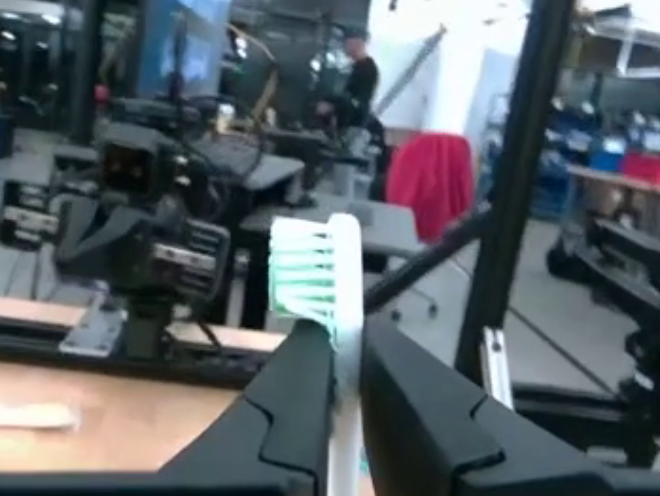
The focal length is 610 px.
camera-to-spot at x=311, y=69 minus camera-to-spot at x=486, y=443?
3.54m
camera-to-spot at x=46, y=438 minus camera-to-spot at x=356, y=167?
-3.06m
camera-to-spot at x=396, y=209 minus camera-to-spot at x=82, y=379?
1.04m
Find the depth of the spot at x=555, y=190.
6.11m
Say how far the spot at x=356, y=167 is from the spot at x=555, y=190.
3.26m
